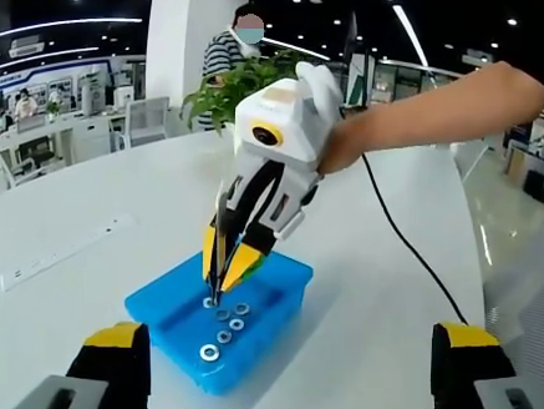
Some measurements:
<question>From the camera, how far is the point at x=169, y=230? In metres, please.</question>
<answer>~0.43 m</answer>
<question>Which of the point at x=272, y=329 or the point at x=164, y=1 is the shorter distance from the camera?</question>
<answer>the point at x=272, y=329</answer>
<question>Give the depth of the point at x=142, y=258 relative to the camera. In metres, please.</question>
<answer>~0.35 m</answer>
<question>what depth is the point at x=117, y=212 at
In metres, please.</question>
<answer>~0.48 m</answer>
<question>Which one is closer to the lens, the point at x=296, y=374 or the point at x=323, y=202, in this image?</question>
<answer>the point at x=296, y=374</answer>
